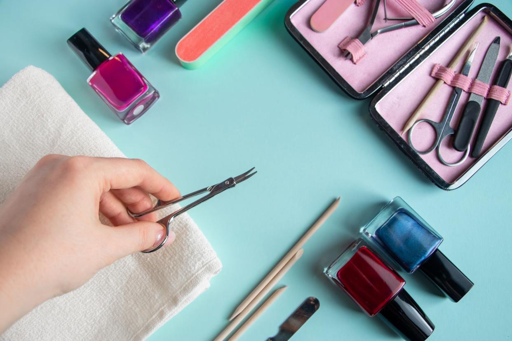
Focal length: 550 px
What depth does the camera see the wooden cuticle stick at (287,258) at? 15.2 inches
Depth check: which is nearer the camera, pixel (275,284) or the metal manicure tool at (191,205)? The metal manicure tool at (191,205)
Find the depth of the metal nail file at (475,100). 15.3 inches
Pixel (235,8) is how far from the camera? 15.4 inches
Distance from camera to the blue nail polish bottle at (415,247): does it exceed 10 inches? Yep
